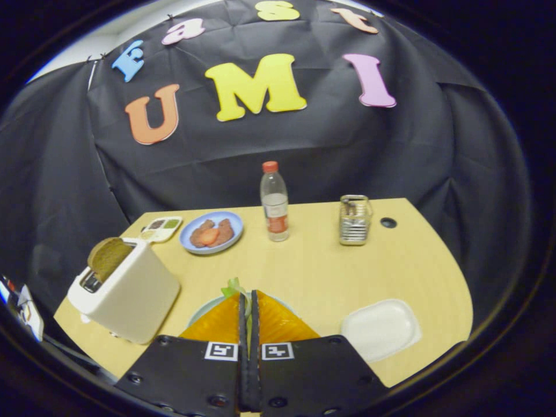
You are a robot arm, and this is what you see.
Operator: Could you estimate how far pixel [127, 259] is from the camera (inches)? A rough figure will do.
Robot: I'd estimate 9 in.
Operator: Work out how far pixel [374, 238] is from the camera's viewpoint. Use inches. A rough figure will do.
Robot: Somewhere near 18 in.
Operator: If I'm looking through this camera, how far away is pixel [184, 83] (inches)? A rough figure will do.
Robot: Its depth is about 22 in.
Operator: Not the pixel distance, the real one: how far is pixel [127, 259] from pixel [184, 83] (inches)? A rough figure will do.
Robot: Looks like 32 in.
